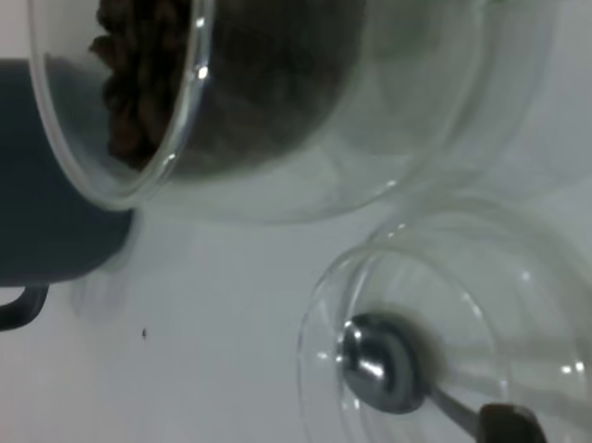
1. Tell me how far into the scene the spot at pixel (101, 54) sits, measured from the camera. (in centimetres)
The depth is 19.7 cm.
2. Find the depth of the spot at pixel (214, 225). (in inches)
Estimated at 12.0 in.
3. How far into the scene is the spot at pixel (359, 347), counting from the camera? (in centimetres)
23.0 cm, roughly.
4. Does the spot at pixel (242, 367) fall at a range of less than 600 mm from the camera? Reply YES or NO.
YES
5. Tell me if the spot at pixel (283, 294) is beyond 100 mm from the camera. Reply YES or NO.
YES
